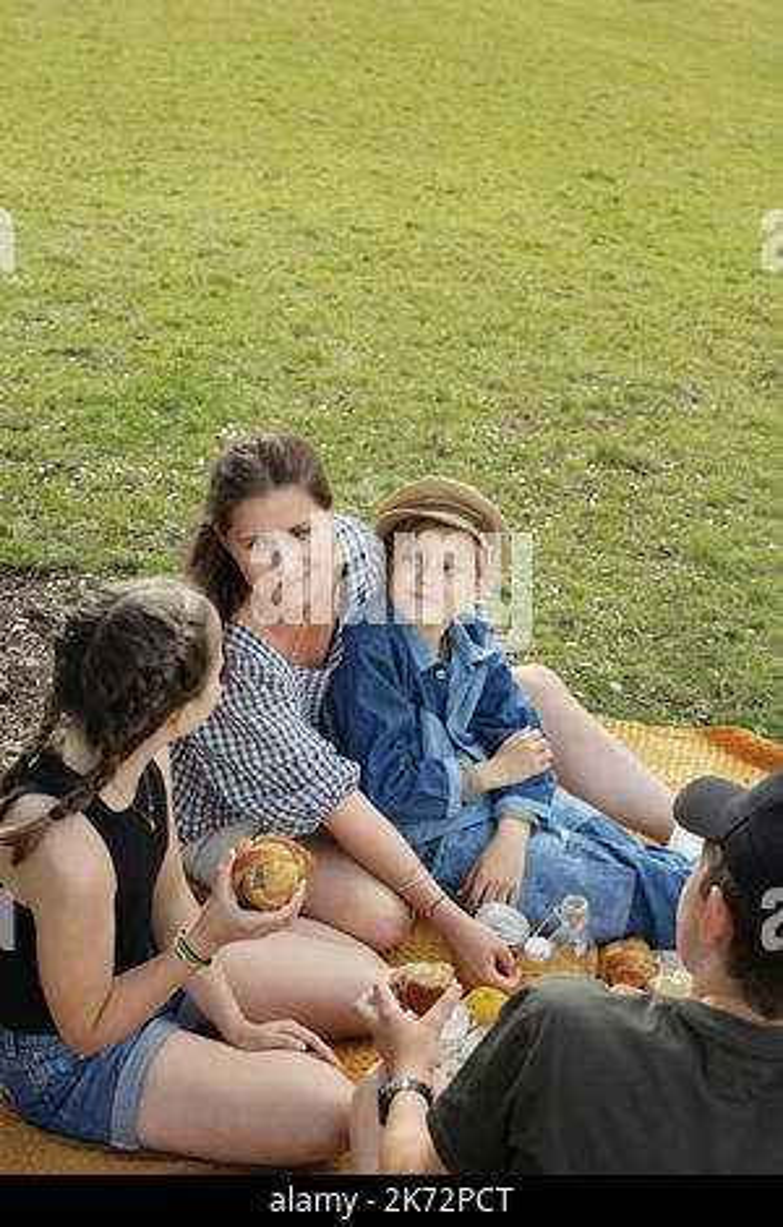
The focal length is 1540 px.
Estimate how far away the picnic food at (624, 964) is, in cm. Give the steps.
Endpoints: (597, 964), (658, 964)
True span ≈ 15.6 cm
Span in the image = 658 − 597 = 61 px
Distance from the camera = focal length × true span / span in the image = 1540 × 15.6 / 61 = 393.8 cm
